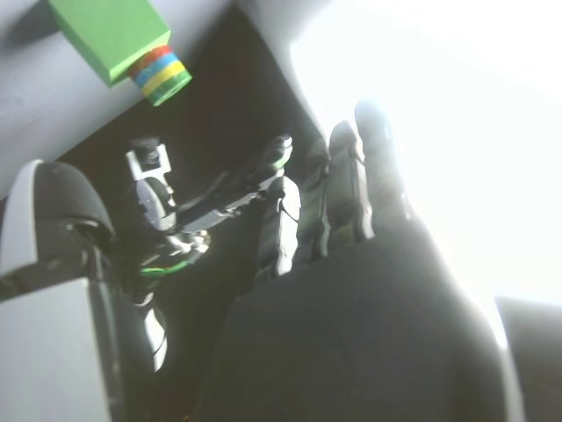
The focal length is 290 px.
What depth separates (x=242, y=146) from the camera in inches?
34.10

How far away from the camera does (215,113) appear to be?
2.786 feet

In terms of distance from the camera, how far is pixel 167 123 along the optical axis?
0.850 meters

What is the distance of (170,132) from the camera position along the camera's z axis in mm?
855

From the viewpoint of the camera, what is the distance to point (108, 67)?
0.236 meters

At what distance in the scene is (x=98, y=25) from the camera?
0.232 m

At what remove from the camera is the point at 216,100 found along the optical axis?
0.842 meters

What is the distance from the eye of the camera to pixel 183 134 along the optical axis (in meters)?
0.857

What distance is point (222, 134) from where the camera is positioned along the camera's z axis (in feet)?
2.819
